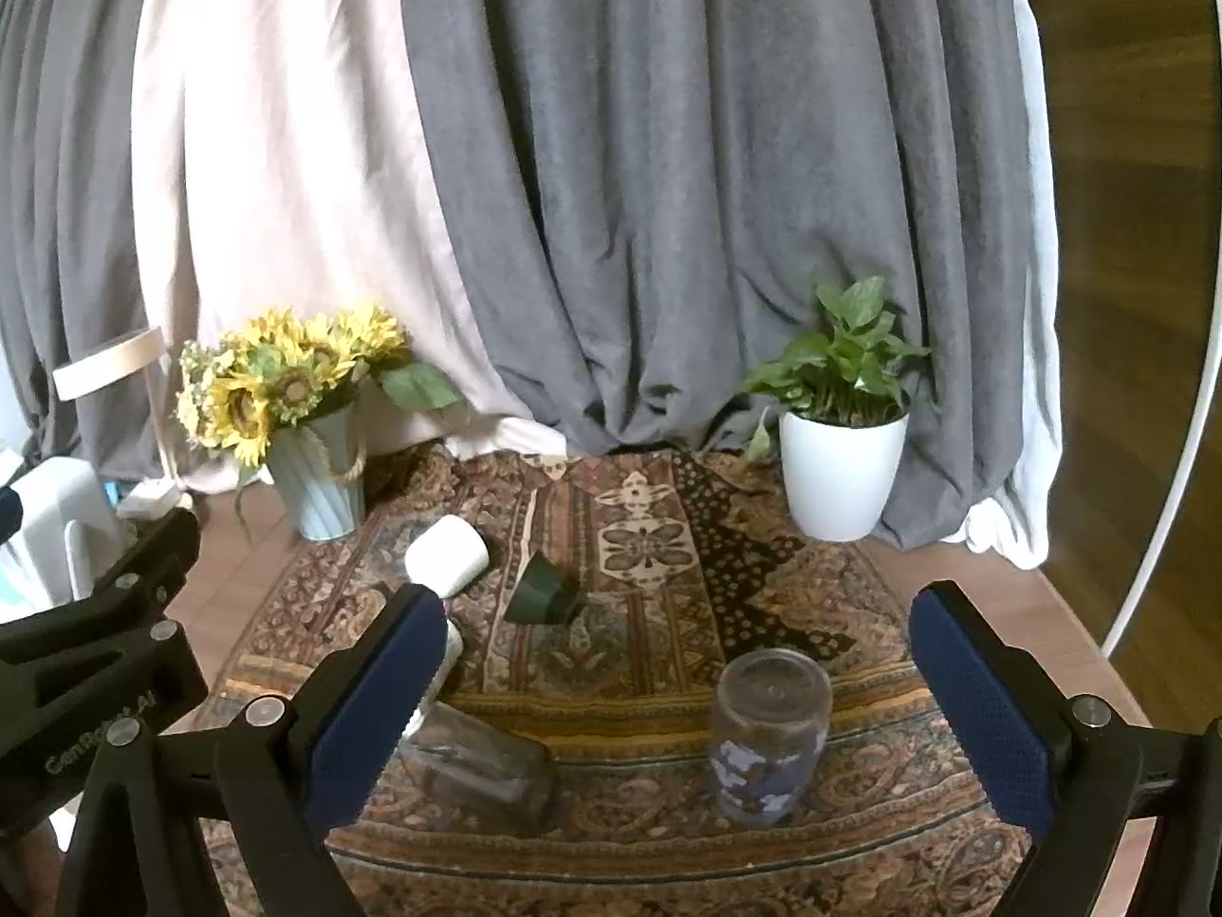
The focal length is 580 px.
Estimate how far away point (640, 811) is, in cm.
33.1
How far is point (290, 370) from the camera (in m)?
0.500
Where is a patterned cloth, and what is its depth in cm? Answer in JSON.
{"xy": [638, 893], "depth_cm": 27.0}
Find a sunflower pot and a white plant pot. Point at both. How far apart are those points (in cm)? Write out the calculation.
Sunflower pot: at (317, 457), depth ≈ 56.4 cm
White plant pot: at (839, 474), depth ≈ 57.5 cm
Gap in the image plane ≈ 56.6 cm
Depth gap = 57.5 − 56.4 = 1.1 cm
Straight-line distance = √(gap in the image plane² + depth gap²) = √(56.6² + 1.1²) = 56.6 cm
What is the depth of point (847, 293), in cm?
56.9
